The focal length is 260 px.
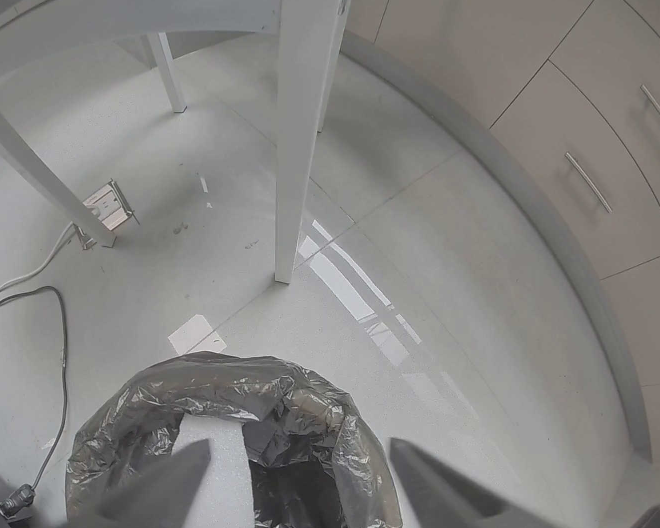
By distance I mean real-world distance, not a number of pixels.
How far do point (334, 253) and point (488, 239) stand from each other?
1.224 ft

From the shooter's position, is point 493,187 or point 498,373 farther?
point 493,187

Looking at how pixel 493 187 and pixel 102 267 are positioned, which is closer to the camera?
pixel 102 267

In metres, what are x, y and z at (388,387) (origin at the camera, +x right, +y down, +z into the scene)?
(0.099, 0.195, 0.388)

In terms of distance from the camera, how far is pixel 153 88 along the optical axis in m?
0.54

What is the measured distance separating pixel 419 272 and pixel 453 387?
0.716 ft

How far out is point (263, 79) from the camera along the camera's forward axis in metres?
0.61

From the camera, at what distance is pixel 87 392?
272 millimetres

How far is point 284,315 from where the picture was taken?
39.5 cm

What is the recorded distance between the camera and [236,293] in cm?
39.2

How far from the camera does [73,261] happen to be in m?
0.34

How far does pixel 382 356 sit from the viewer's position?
1.328ft

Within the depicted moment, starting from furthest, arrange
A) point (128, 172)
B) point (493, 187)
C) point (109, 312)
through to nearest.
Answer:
point (493, 187)
point (128, 172)
point (109, 312)

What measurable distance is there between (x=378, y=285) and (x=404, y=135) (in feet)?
1.35

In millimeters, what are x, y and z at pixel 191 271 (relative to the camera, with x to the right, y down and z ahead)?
(-226, 6, 389)

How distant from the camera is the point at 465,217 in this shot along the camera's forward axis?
566 millimetres

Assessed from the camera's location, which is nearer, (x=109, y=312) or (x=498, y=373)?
(x=109, y=312)

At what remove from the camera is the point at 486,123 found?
547 millimetres

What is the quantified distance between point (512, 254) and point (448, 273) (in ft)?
0.72

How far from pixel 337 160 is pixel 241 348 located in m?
0.42

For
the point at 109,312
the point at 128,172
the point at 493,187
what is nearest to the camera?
the point at 109,312

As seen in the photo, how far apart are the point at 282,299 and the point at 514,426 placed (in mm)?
529

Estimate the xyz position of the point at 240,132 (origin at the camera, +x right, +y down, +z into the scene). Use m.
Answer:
(-0.185, -0.291, 0.524)
